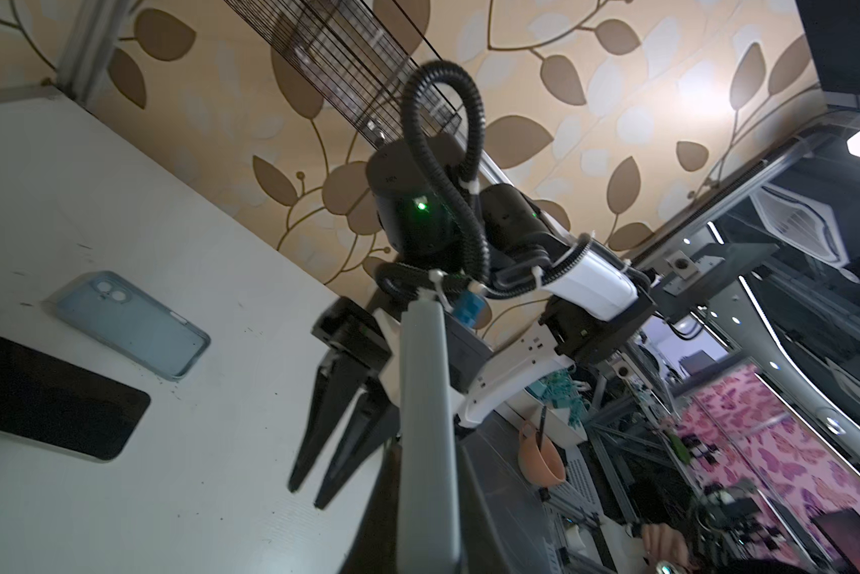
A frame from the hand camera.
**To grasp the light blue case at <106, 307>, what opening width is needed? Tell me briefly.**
Maybe 73 millimetres.

